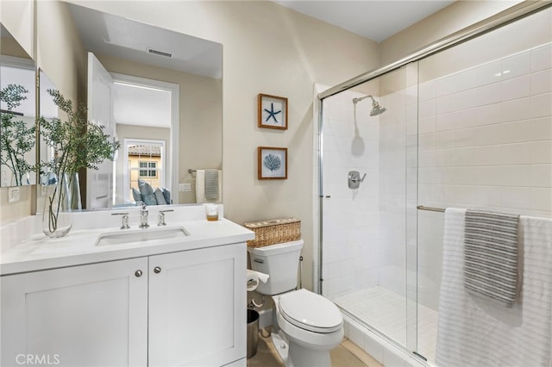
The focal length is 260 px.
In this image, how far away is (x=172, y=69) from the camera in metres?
1.73

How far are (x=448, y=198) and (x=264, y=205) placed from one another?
1437 millimetres

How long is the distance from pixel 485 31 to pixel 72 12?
2126 mm

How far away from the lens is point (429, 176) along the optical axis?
2.13 m

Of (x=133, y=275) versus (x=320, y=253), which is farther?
(x=320, y=253)

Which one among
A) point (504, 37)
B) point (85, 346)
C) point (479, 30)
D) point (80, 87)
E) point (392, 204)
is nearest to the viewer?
point (85, 346)

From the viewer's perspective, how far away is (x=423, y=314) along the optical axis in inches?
76.0

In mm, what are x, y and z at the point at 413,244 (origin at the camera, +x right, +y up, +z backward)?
(1152, -509, -2207)

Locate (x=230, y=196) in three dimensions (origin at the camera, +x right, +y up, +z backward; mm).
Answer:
(-331, -98, -1927)

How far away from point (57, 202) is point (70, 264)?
1.71ft

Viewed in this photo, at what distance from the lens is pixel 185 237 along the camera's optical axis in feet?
4.18

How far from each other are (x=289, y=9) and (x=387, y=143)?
1.42 metres

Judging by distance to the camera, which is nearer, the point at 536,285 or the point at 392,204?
the point at 536,285

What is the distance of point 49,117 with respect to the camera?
1.31m

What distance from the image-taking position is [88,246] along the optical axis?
1.12m

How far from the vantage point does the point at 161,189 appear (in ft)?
5.58

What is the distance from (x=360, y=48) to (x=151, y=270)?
2.64m

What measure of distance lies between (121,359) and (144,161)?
3.43ft

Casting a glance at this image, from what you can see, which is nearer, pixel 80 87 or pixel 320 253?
pixel 80 87

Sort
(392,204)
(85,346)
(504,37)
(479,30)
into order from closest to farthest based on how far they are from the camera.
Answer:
1. (85,346)
2. (479,30)
3. (504,37)
4. (392,204)

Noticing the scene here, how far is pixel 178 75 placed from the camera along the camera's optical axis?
1.75 metres

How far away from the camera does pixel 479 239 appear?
137 cm

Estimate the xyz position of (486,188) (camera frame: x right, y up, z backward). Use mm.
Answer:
(1478, -33, -1854)
